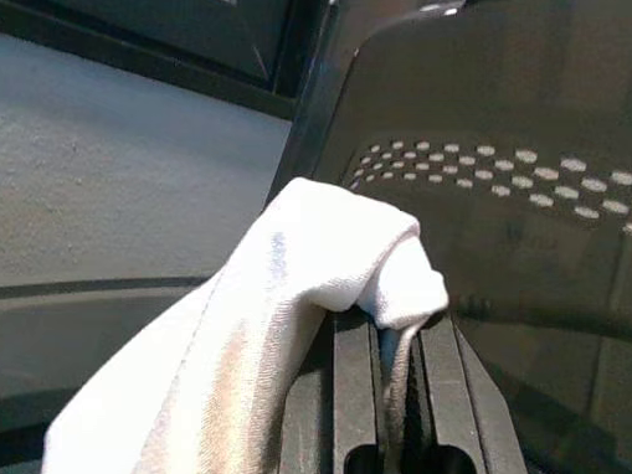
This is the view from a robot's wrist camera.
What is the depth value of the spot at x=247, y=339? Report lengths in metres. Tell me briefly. The spot at x=247, y=339 has a depth from the camera of 0.08 m.
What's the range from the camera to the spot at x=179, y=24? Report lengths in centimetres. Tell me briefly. The spot at x=179, y=24 appears at a camera distance of 49 cm.
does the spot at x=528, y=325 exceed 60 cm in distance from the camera no
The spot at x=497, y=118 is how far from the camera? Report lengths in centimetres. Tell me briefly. In camera coordinates, the spot at x=497, y=118 has a depth of 27 cm.
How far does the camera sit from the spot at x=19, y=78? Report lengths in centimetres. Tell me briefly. The spot at x=19, y=78 sits 42 cm from the camera.
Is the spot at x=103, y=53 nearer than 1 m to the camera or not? yes
